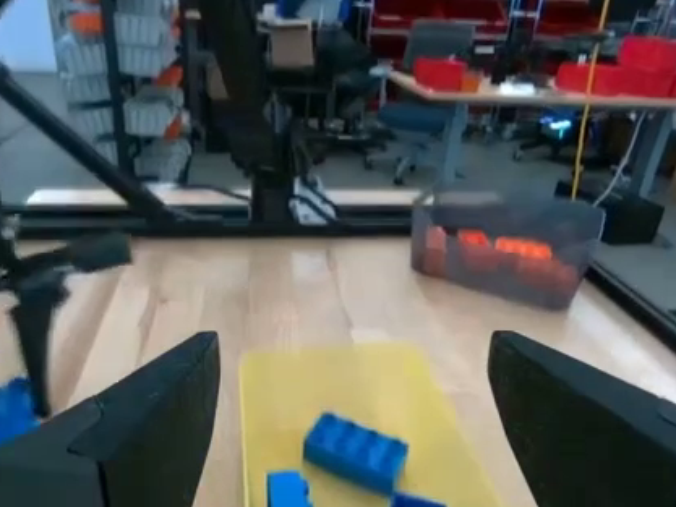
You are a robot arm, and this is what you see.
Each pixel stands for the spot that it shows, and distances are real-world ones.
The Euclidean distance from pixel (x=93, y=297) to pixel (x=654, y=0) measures 428.4 cm.
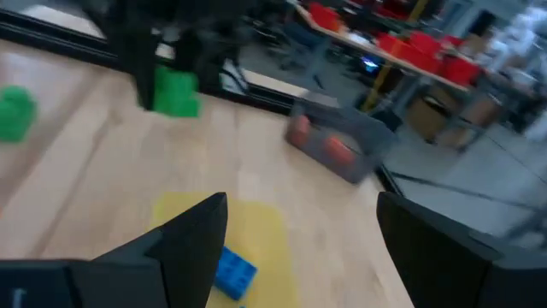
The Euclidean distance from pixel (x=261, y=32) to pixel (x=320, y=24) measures 132.9 cm.
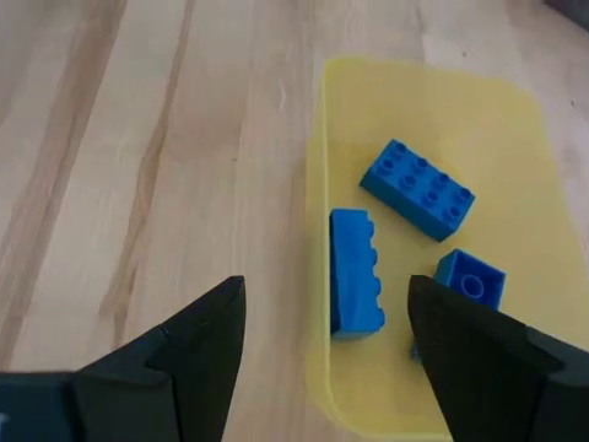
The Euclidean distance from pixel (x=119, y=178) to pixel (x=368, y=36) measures 22.5 cm.
